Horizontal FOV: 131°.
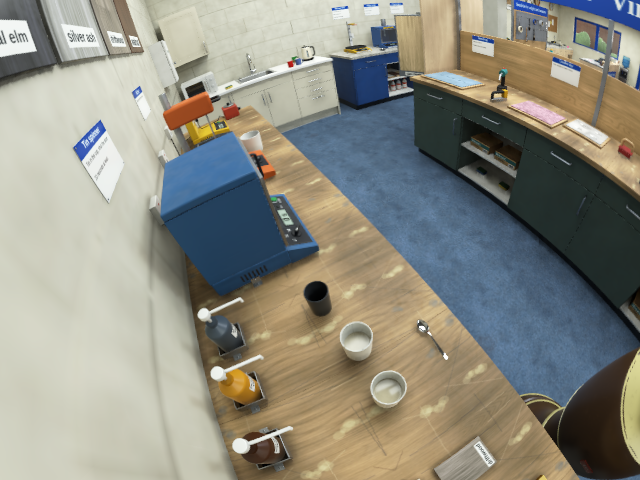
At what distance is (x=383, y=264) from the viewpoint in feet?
2.882

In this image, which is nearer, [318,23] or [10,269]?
[10,269]

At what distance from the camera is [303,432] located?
22.39 inches

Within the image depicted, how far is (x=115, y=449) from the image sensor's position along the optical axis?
0.243 metres

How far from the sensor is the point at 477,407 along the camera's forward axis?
51.9 cm

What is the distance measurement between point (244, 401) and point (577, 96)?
2.822 m

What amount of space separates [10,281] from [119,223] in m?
0.439

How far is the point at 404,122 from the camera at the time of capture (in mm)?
3477

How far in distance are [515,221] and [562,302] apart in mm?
826

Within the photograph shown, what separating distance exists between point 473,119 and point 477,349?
1.970 meters

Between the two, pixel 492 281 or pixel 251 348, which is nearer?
pixel 251 348

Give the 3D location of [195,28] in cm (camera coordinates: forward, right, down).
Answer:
(256.2, -157.0, -266.8)

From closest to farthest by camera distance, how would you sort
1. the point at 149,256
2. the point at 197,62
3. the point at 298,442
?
1. the point at 298,442
2. the point at 149,256
3. the point at 197,62

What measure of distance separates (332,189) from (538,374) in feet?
5.254

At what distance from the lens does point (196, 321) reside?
84.9 cm

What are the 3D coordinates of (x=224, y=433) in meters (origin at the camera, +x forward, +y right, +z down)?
(0.583, -0.252, 0.511)

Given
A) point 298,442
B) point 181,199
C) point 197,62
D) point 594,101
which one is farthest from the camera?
point 197,62

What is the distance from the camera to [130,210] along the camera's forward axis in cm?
70.5

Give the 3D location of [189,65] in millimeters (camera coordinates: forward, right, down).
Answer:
(3079, -1827, -2443)

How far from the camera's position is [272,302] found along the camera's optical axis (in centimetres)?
85.6

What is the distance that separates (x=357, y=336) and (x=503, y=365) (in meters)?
1.233

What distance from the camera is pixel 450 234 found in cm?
202.2

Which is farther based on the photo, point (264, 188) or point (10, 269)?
point (264, 188)
